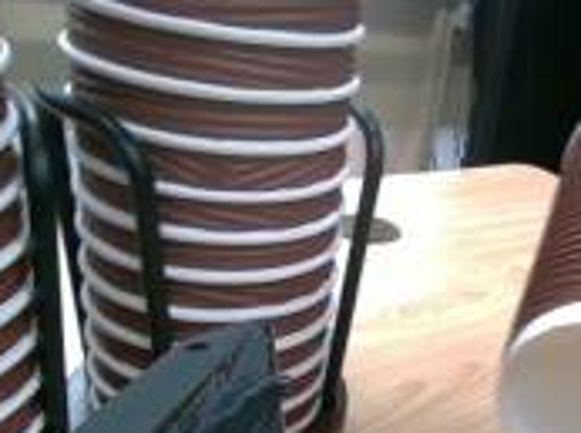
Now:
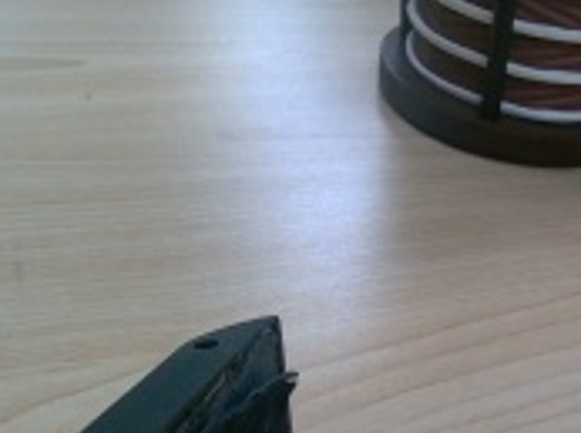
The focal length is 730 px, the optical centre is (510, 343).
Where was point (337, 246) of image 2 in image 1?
out of view
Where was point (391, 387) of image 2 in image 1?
out of view
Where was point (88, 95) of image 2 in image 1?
out of view
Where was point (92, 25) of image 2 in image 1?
out of view
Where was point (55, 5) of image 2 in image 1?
out of view
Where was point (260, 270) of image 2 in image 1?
out of view
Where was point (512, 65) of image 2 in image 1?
out of view
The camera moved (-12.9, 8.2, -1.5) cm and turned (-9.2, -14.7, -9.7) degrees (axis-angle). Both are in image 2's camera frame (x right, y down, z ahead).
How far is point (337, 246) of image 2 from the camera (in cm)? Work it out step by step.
Same point in image 1: out of view, so can't triangulate
Estimated depth ~ 19.9 cm
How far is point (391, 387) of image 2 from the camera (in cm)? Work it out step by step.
Same point in image 1: out of view, so can't triangulate
Estimated depth ~ 16.5 cm
